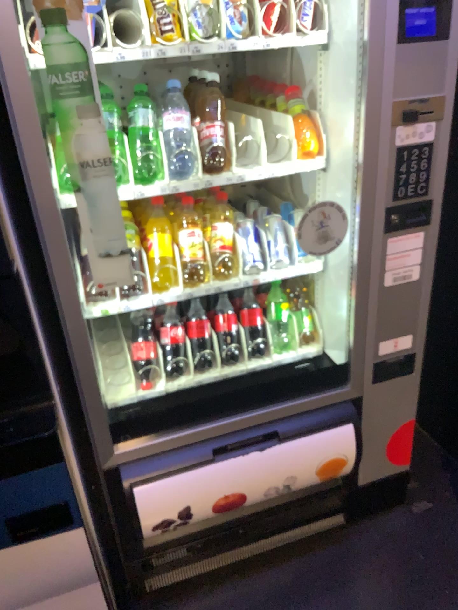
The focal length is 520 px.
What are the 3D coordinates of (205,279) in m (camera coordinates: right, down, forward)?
(-0.06, -0.05, 1.29)

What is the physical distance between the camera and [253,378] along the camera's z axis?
142 cm

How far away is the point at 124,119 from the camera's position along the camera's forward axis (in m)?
1.20

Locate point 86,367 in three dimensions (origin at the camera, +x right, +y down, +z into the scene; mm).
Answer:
(-305, 147, 1108)

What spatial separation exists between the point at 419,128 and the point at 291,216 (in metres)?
0.42

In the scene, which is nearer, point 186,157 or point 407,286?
point 186,157

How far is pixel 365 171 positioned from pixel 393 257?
25 centimetres

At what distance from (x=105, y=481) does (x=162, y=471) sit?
18 cm

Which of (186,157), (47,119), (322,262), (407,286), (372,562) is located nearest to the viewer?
(47,119)

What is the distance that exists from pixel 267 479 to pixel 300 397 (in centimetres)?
22

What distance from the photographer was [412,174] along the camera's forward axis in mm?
1126

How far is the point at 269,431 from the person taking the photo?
1302 millimetres

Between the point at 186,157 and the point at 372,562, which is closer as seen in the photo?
the point at 186,157

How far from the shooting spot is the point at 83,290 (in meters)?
1.15

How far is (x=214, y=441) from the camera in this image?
1271 mm

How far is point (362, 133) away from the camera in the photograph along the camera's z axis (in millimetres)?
1050

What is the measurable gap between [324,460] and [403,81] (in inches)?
36.1

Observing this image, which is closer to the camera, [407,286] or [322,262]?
[407,286]

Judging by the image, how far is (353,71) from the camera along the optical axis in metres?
1.12

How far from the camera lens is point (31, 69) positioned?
83cm

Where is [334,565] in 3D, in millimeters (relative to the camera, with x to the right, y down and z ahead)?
(307, 773, 1497)

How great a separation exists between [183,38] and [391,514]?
1.48 meters

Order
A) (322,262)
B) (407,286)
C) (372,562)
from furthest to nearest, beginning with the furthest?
(372,562) > (322,262) > (407,286)
